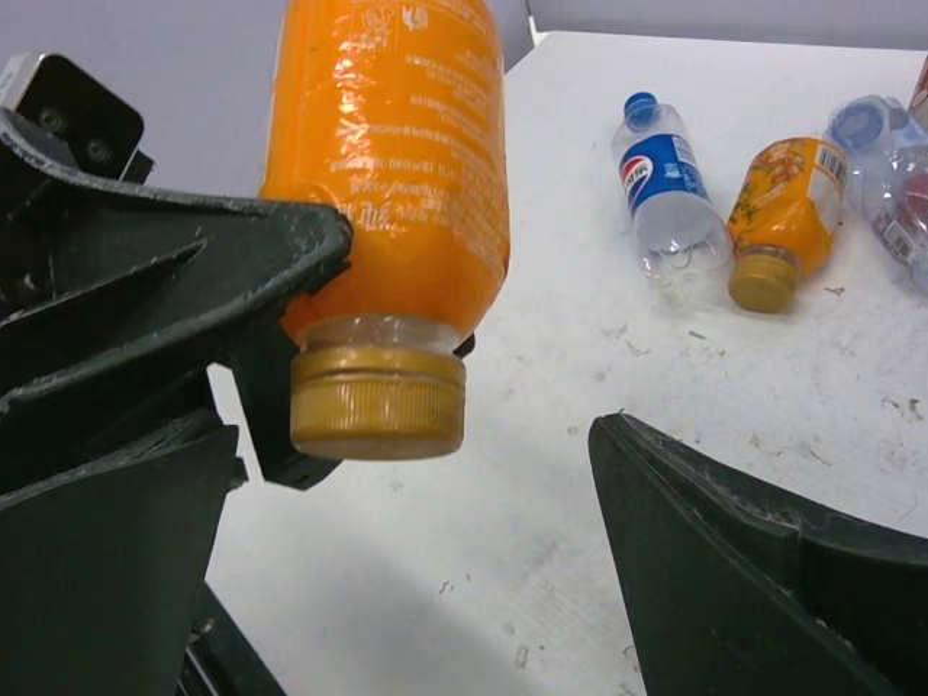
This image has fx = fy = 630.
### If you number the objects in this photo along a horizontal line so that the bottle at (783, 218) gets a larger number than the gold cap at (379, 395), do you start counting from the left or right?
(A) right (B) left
B

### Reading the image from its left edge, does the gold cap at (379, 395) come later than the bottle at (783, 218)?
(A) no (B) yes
A

